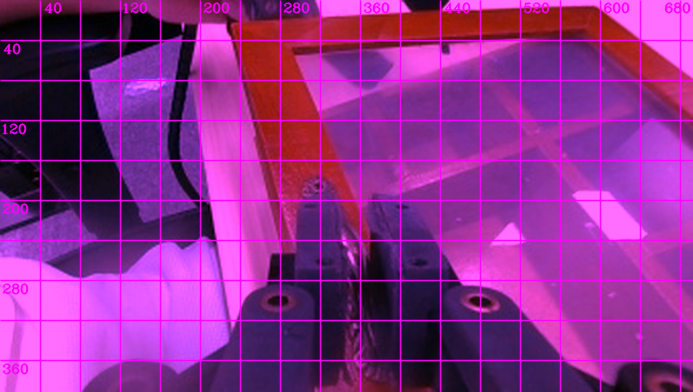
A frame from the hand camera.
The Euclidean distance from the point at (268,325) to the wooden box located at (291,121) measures 0.117 m.
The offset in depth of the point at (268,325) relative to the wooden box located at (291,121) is -0.106 m.
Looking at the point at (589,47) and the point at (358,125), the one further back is the point at (589,47).
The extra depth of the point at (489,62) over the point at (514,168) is 0.039 m.
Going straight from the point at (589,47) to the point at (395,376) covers 0.221 m.
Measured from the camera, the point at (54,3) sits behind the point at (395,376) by 0.231 m.
